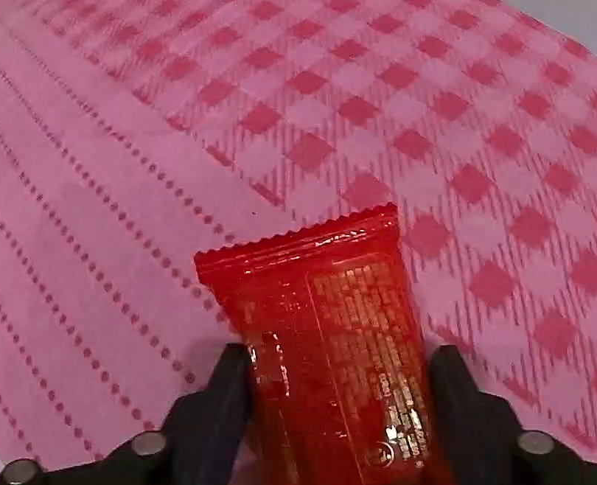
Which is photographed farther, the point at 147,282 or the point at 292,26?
the point at 292,26

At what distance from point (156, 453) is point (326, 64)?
15.9cm

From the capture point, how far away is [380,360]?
114 mm

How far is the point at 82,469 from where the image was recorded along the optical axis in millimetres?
74

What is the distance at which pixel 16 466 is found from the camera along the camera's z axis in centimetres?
6.8

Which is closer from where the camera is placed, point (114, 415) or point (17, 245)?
point (114, 415)

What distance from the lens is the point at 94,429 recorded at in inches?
4.89

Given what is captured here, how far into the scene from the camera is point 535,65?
0.173 metres

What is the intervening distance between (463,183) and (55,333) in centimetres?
15.1

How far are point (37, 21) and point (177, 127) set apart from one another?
0.161 metres

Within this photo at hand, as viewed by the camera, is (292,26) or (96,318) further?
(292,26)

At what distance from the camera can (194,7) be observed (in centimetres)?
20.8

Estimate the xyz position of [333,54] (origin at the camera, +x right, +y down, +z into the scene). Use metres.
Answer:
(0.014, -0.080, 0.182)

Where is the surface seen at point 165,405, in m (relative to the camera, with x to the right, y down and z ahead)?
(-0.041, 0.049, 0.126)

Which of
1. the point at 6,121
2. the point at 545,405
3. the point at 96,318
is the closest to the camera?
the point at 545,405

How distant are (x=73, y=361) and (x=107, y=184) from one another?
0.068 m

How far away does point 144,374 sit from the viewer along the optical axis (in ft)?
0.429

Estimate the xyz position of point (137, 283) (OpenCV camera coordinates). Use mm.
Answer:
(-54, 14, 144)

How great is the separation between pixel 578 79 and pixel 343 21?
4.44 inches

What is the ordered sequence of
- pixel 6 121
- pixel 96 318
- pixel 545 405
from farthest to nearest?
pixel 6 121 > pixel 96 318 > pixel 545 405

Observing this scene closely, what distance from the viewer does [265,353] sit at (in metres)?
0.118

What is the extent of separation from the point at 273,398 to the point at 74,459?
0.072m

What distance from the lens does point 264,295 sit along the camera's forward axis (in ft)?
0.412
